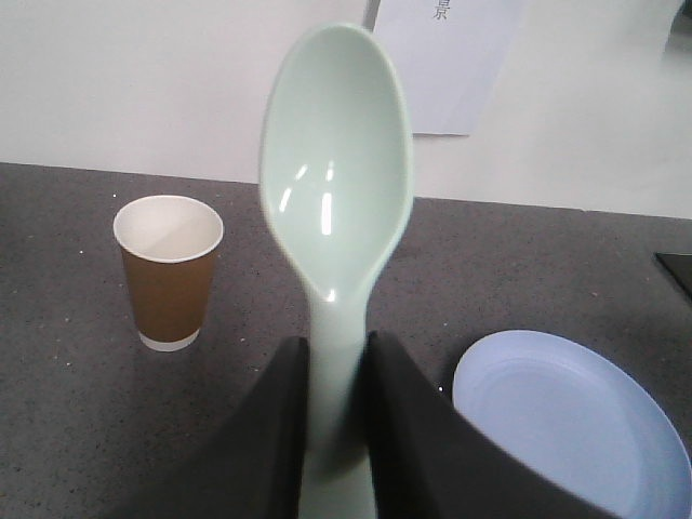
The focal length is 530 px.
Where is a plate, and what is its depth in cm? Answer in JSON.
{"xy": [573, 423], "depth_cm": 52.9}
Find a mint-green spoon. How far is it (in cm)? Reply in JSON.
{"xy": [337, 174], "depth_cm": 13.2}
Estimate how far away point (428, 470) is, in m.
0.07
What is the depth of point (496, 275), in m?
0.70
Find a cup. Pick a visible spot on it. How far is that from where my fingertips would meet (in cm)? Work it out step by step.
Where the fingertips would meet: at (334, 370), depth ≈ 12.0 cm
Cup: at (168, 271), depth ≈ 42.8 cm
Ahead = object depth - fingertip depth = 42.8 - 12.0 = 30.8 cm
Right of the fingertips ≈ -13.2 cm
Down from the fingertips ≈ -0.2 cm
Distance = √(ahead² + right² + down²) = √(30.8² + (-13.2)² + (-0.2)²) = 33.5 cm
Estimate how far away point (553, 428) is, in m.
0.52
